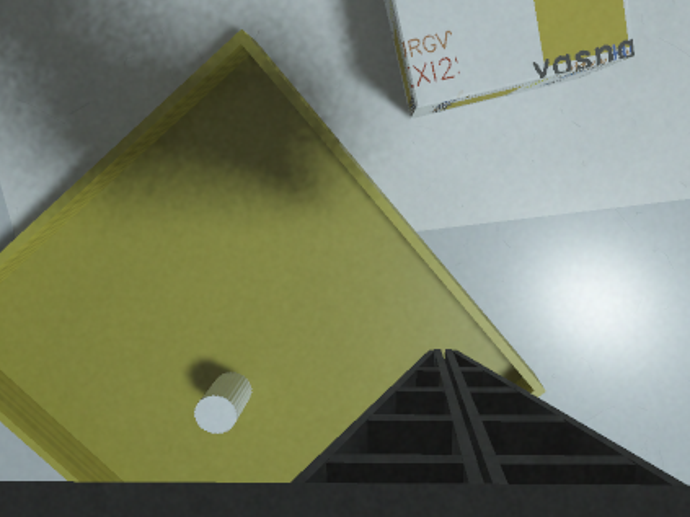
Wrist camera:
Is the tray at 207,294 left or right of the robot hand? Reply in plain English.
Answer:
From what I can see, left.
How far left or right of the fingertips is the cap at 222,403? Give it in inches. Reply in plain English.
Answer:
Roughly 3 inches left.
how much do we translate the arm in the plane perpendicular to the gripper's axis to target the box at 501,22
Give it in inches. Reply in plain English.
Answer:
1 inch right and 4 inches up should do it.
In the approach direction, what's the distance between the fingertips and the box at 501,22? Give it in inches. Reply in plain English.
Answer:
2 inches along the approach axis.
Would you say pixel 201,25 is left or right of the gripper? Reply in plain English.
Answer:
My answer: left.
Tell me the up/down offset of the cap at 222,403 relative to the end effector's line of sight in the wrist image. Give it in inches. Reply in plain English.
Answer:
A correction of 2 inches down.
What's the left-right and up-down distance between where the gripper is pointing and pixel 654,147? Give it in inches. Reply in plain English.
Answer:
4 inches right and 2 inches up in the gripper's own frame.
